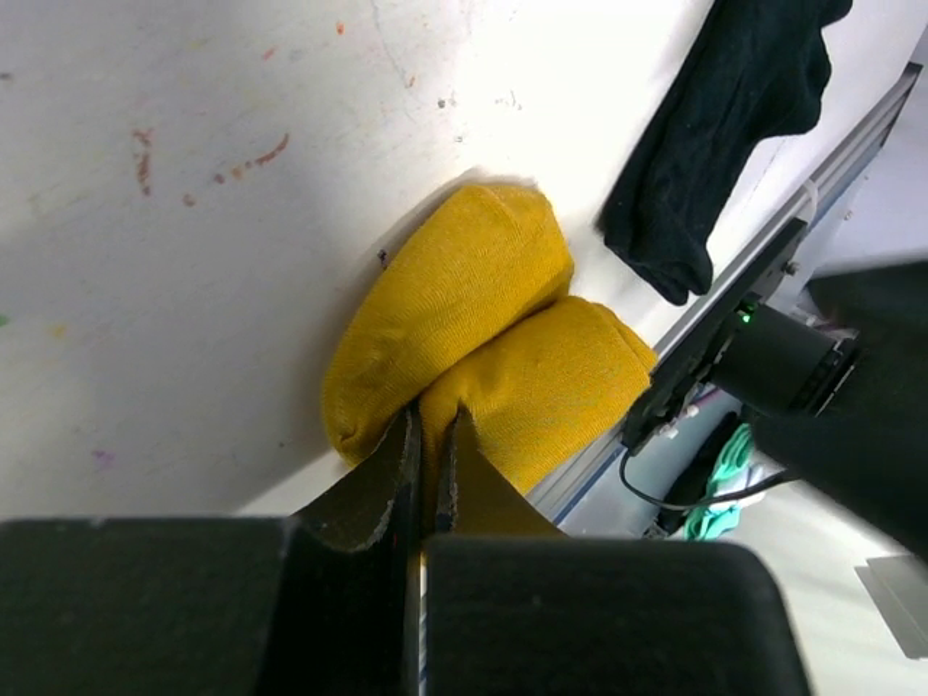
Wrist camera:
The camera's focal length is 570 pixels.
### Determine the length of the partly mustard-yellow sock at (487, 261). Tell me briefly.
Somewhere around 7.1 cm.

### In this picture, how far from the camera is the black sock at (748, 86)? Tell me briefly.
18.8 cm from the camera.

